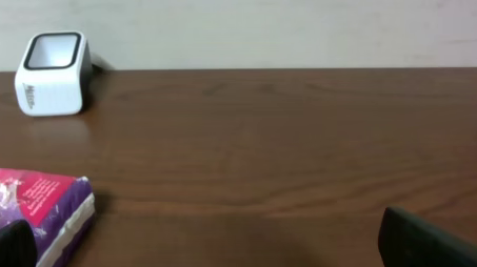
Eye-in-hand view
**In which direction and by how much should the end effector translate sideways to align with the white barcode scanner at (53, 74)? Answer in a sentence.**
I need to move sideways to line up with the white barcode scanner at (53, 74), and the move is 7.8 inches left.

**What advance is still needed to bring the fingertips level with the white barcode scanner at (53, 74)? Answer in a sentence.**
Along where the gripper points, the separation between its tips and the white barcode scanner at (53, 74) is 14.5 inches.

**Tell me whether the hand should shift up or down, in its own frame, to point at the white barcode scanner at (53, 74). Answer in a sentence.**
For pointing at the white barcode scanner at (53, 74), the required vertical shift in the gripper frame is down.

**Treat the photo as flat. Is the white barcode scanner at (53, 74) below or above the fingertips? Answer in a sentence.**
The white barcode scanner at (53, 74) appears above the fingertips in the photo.

